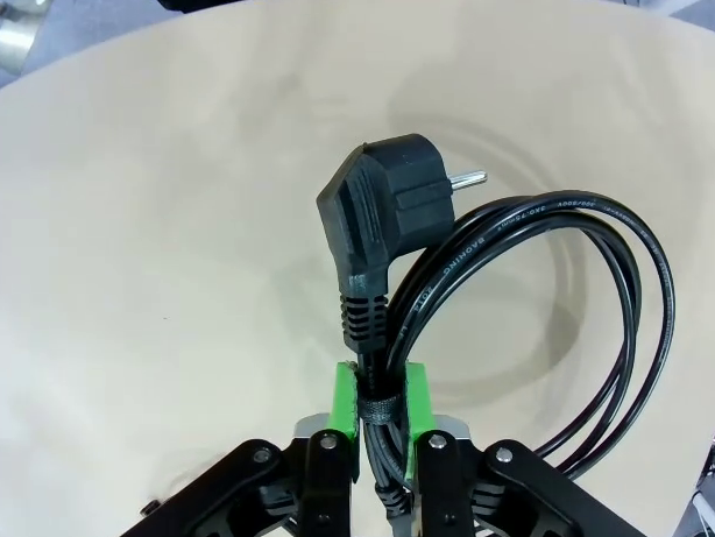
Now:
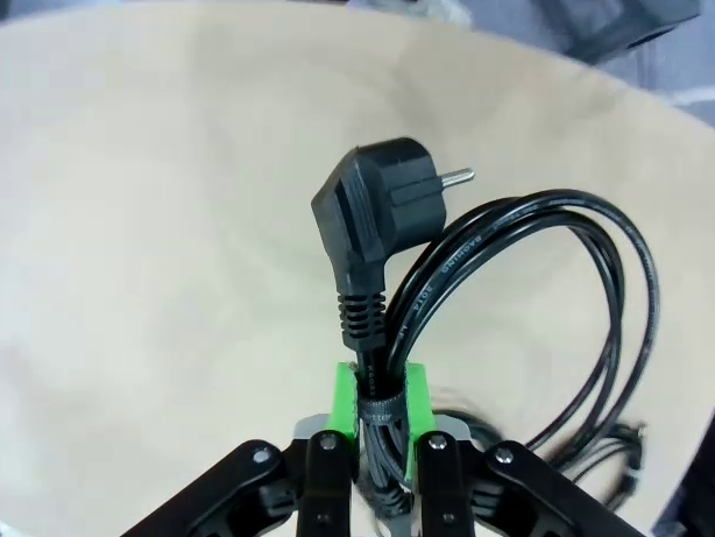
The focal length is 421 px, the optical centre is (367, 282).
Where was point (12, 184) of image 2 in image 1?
out of view
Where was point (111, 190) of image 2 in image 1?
out of view
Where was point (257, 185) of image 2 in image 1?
[12, 268]
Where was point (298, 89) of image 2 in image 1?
[14, 173]
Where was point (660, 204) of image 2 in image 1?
[476, 153]
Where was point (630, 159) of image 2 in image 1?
[386, 100]
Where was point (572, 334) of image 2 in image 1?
hidden
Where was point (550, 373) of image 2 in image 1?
hidden
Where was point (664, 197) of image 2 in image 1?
[481, 140]
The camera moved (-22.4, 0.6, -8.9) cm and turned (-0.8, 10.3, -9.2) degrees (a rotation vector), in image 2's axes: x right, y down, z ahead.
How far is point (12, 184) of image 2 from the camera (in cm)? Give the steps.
Match in image 1: out of view, so can't triangulate
Depth ≈ 25.1 cm
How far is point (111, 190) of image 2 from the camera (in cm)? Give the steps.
Match in image 1: out of view, so can't triangulate
Depth ≈ 26.3 cm
